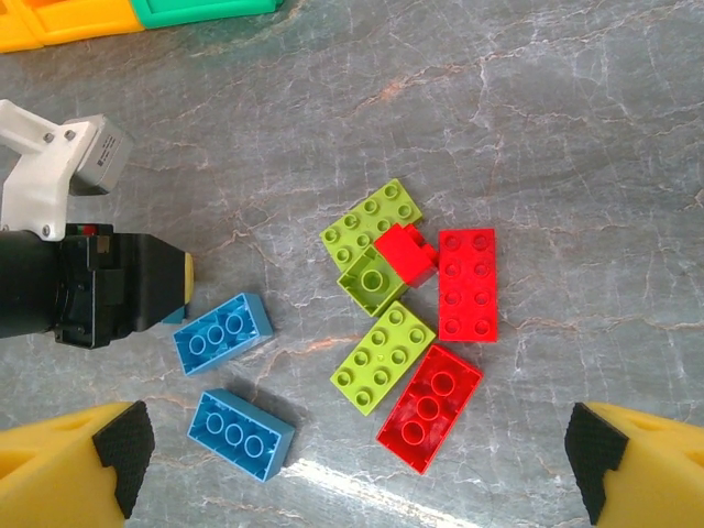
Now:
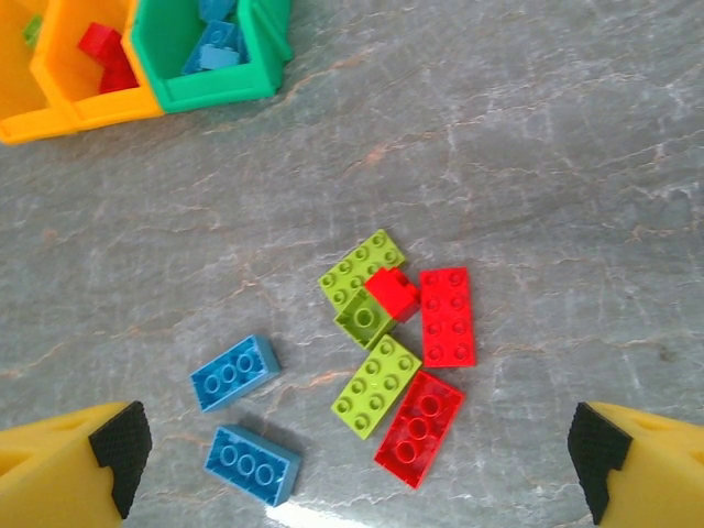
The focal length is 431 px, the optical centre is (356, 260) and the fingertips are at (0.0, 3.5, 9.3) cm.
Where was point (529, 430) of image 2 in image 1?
[552, 415]
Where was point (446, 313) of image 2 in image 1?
[467, 281]
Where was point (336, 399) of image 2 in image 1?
[336, 370]
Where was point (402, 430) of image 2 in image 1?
[409, 408]
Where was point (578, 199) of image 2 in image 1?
[632, 154]
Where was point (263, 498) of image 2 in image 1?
[252, 471]
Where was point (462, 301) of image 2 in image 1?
[487, 269]
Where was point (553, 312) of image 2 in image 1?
[591, 286]
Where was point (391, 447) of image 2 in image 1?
[395, 424]
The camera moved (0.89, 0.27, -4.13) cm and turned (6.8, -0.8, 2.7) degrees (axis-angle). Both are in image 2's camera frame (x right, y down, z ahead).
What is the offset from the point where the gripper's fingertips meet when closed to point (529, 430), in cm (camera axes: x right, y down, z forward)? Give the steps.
Same point in image 1: (552, 415)
Lens distortion: small
Without the rotation = (552, 415) rotated by (-6.8, 0.8, -2.7) degrees = (578, 467)
Shift in x = 578 − 529 = 49 px
Pixels from centre = 578 − 356 = 222 px
Depth = (focal length × move right − pixels from centre × move ahead) ÷ shift = (431 × 0.89 − 222 × (-4.13)) ÷ 49 = (383.59 − (-916.86)) ÷ 49 = 1300.45 ÷ 49 = 26.5 cm
Right of the camera ≈ 10.7 cm
Down from the camera ≈ 10.6 cm
From the fingertips = (right, down, depth) − fingertips = (10.7, 10.6, 26.5) − (0.0, 3.5, 9.3) = (10.7, 7.1, 17.2) cm
Between the fingers? no
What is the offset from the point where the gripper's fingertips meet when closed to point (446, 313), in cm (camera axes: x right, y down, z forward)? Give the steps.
Same point in image 1: (467, 281)
Lens distortion: small
Without the rotation = (467, 281) rotated by (-6.8, 0.8, -2.7) degrees = (477, 327)
Shift in x = 477 − 446 = 31 px
Pixels from centre = 477 − 356 = 121 px
Depth = (focal length × move right − pixels from centre × move ahead) ÷ shift = (431 × 0.89 − 121 × (-4.13)) ÷ 31 = (383.59 − (-499.73)) ÷ 31 = 883.32 ÷ 31 = 28.5 cm
Right of the camera = (x − centre x) × depth ÷ focal length = (446 − 356) × 28.5 ÷ 431 = 6.0 cm
Down from the camera = (y − centre y) × depth ÷ focal length = (313 − 260) × 28.5 ÷ 431 = 3.5 cm
From the fingertips = (right, down, depth) − fingertips = (6.0, 3.5, 28.5) − (0.0, 3.5, 9.3) = (6.0, 0.0, 19.2) cm
Between the fingers? no
